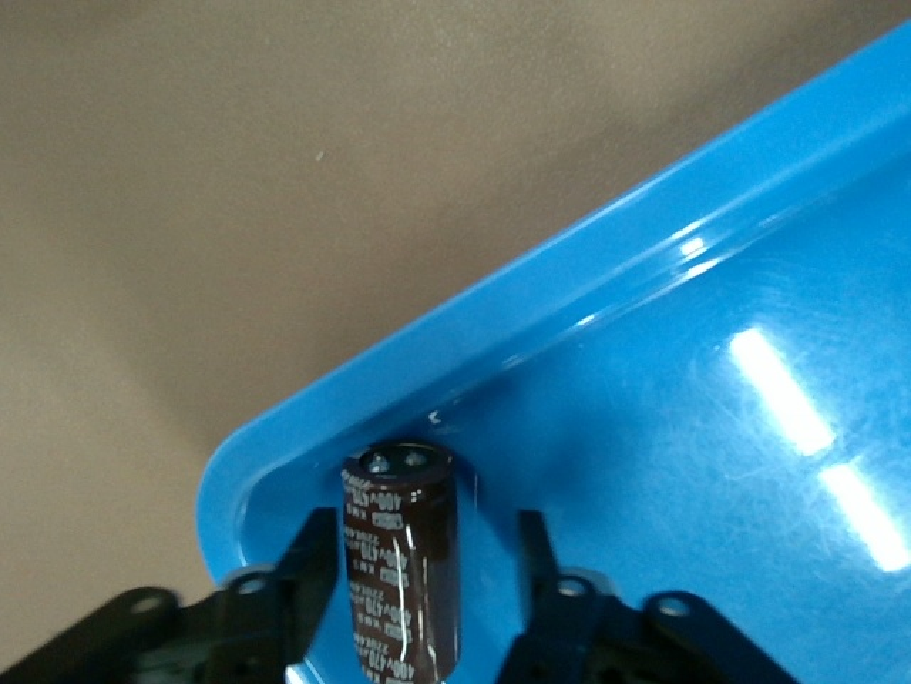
How far does the capacitor sit to either side of the jaws? Answer in cm.

0.4 cm to the left

